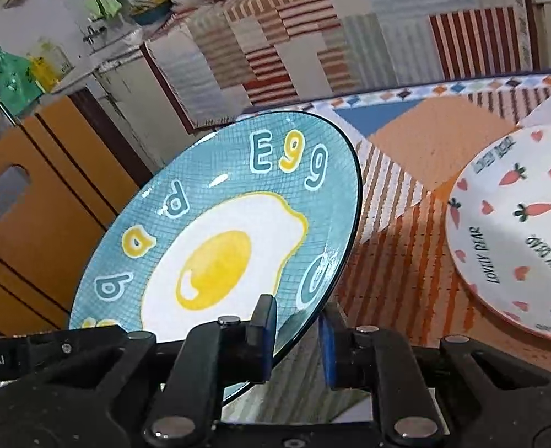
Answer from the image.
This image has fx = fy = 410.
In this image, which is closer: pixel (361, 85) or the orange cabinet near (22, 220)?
the orange cabinet near (22, 220)
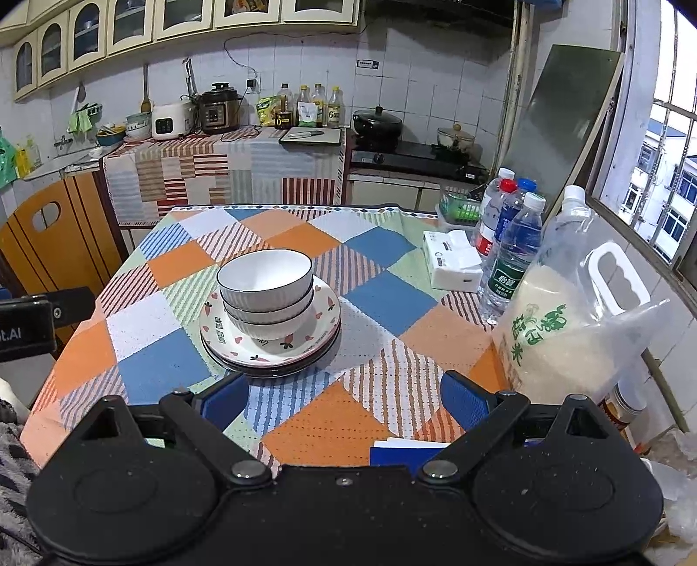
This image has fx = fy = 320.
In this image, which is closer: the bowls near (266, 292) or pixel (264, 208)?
the bowls near (266, 292)
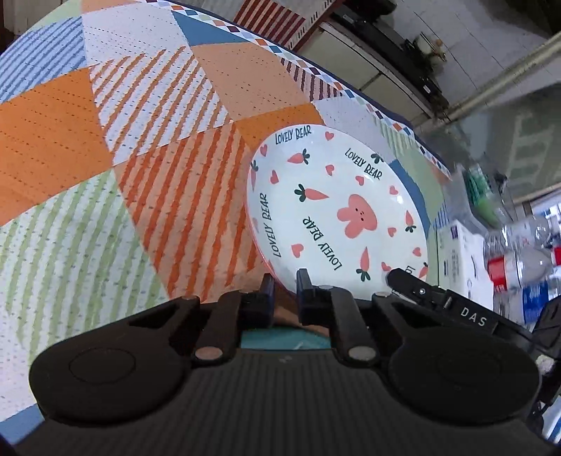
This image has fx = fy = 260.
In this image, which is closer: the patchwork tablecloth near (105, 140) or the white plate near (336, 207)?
the patchwork tablecloth
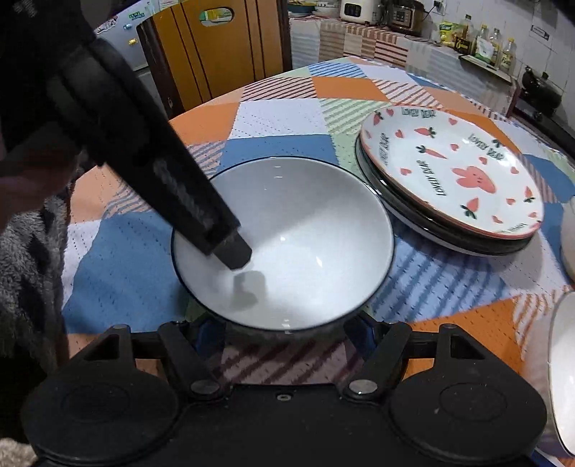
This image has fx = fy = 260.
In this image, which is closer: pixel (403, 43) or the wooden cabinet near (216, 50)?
the wooden cabinet near (216, 50)
